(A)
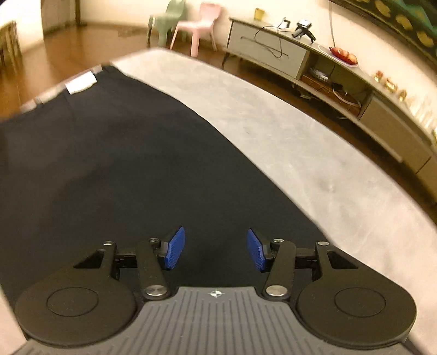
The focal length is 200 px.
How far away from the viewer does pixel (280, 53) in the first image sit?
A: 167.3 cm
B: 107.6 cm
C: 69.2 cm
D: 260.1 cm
B
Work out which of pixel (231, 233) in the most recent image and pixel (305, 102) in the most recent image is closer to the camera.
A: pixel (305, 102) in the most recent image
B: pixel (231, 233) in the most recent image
B
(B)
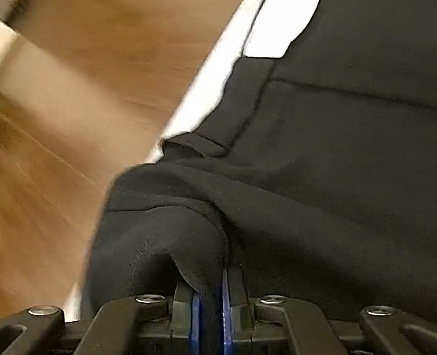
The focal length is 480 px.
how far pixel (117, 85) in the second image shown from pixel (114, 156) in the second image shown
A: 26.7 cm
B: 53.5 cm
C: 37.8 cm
C
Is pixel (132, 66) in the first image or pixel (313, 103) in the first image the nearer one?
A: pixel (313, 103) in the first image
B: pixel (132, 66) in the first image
B
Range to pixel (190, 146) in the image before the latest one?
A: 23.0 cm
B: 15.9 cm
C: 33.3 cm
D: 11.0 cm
A
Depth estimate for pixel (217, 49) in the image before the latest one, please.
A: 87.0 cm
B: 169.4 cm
B
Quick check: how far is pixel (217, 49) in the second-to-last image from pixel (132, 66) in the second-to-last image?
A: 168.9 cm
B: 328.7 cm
A
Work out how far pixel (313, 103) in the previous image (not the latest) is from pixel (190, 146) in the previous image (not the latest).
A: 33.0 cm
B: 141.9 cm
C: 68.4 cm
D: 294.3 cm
B
